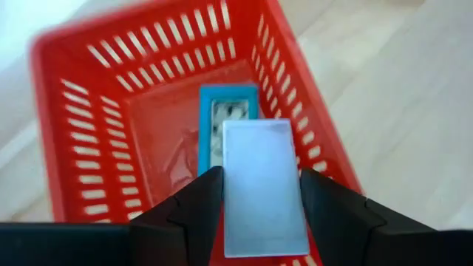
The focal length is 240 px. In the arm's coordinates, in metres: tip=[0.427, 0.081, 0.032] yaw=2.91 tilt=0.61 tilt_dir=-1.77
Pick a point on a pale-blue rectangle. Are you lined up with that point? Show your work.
Pale-blue rectangle: at (259, 158)
Where the gripper would land, going straight down: (260, 177)
Gap right in the picture: about -0.001 m
Gap up in the picture: about 0.007 m
Picture right, in the arm's axes = (cos(yaw), sin(yaw)) = (cos(2.91), sin(2.91)) = (-0.973, 0.230)
Picture up, in the arm's axes = (-sin(yaw), cos(yaw)) = (-0.230, -0.973)
Move = gap right * picture right + gap up * picture up = -0.001 * (-0.973, 0.230) + 0.007 * (-0.230, -0.973) = (-0.001, -0.007) m
Target = tip + move = (0.427, 0.081) + (-0.001, -0.007) = (0.426, 0.074) m
Length of the move = sqrt((-0.001)^2 + (-0.007)^2) = 0.007 m
Lined up (within 0.02 m)? 0.007 < 0.02, so yes
